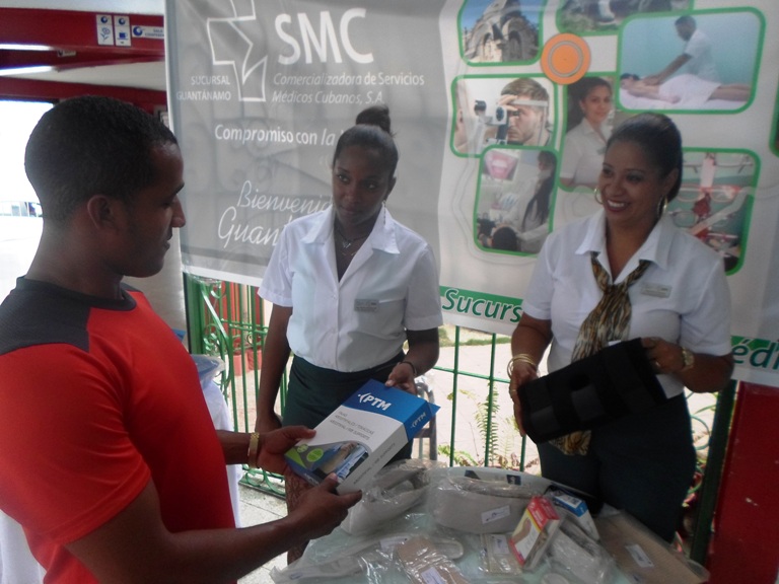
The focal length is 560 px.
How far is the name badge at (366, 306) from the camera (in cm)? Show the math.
Edges: (354, 304), (379, 304)
Actual size ≈ 6.1 cm
Size in the image = 379 - 354 = 25 px
Distance = focal length · actual size / size in the image = 560 · 6.1 / 25 = 136.6 cm
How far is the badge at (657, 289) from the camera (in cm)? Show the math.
Edges: (641, 287), (670, 293)
Actual size ≈ 6.8 cm
Size in the image = √((670 - 641)² + (293 - 287)²) = 30 px
Distance = focal length · actual size / size in the image = 560 · 6.8 / 30 = 126.9 cm
